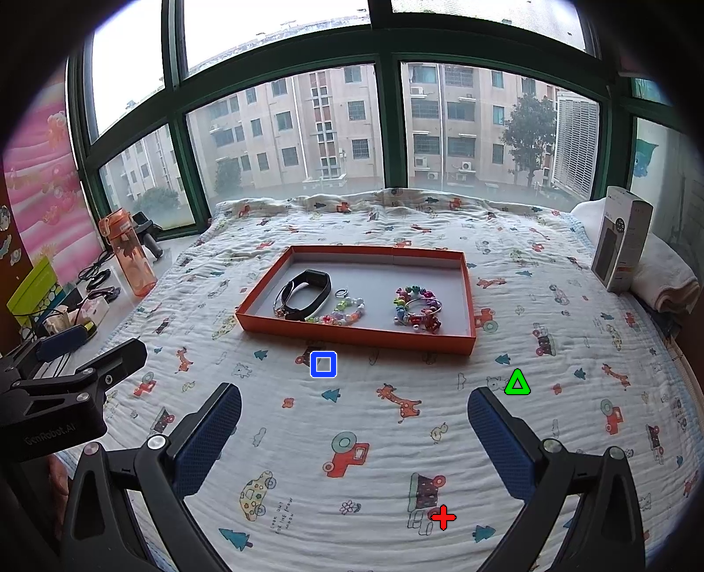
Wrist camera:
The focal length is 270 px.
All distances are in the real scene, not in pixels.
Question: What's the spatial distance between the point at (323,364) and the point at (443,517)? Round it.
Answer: 8 in

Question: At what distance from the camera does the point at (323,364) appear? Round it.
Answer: 12 in

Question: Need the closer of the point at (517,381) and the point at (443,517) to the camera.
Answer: The point at (443,517)

